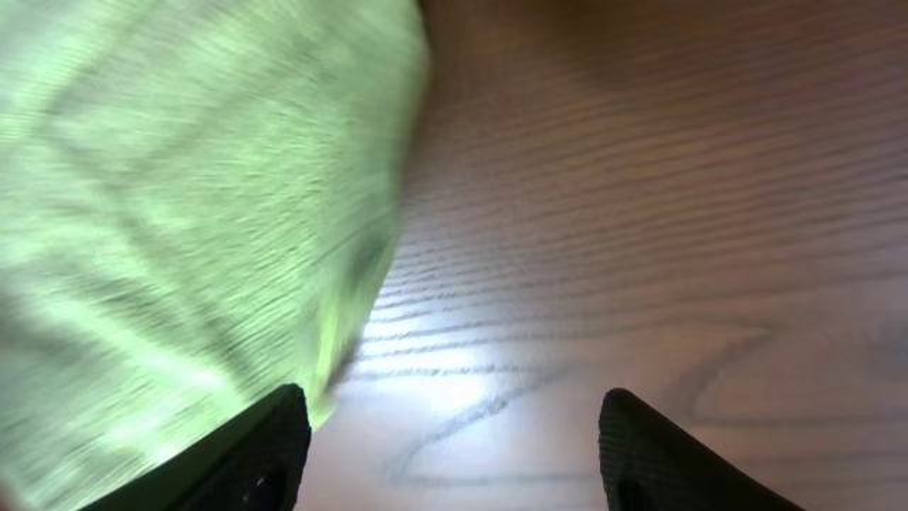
The cloth @ column 186, row 199 right of the gripper? True or false? Answer: false
Do the fingers need to come up or go down in the wrist cam's view to aim at the cloth @ column 186, row 199? Answer: up
